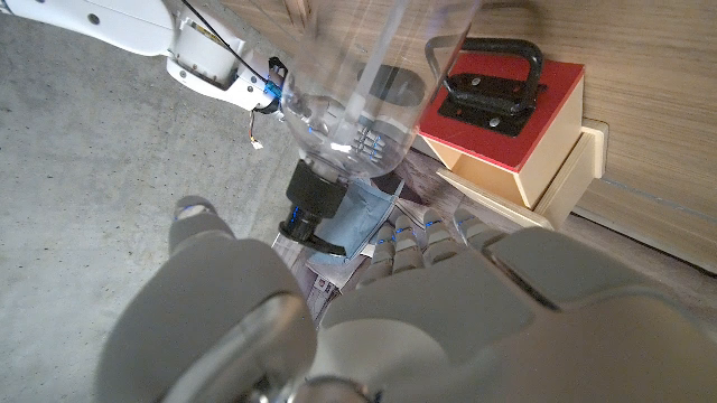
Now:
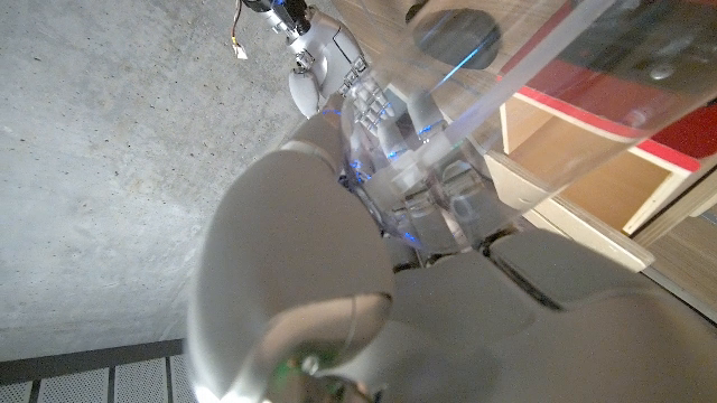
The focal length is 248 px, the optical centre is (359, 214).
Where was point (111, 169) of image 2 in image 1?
[125, 251]
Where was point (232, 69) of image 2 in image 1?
[214, 135]
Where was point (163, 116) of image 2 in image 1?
[162, 192]
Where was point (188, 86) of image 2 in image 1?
[180, 160]
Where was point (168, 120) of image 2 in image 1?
[167, 193]
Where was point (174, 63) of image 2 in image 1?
[164, 144]
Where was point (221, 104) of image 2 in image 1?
[210, 166]
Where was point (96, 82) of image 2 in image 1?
[102, 180]
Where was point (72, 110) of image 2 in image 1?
[84, 210]
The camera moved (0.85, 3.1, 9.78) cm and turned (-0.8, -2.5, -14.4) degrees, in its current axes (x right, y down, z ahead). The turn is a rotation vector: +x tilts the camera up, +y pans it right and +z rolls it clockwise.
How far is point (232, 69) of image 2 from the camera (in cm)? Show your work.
Match in image 1: (214, 135)
Lens distortion: small, but non-square pixels can throw off triangulation
Depth ≈ 70.0 cm
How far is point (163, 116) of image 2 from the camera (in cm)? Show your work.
Match in image 1: (162, 192)
Lens distortion: small, but non-square pixels can throw off triangulation
Depth ≈ 68.3 cm
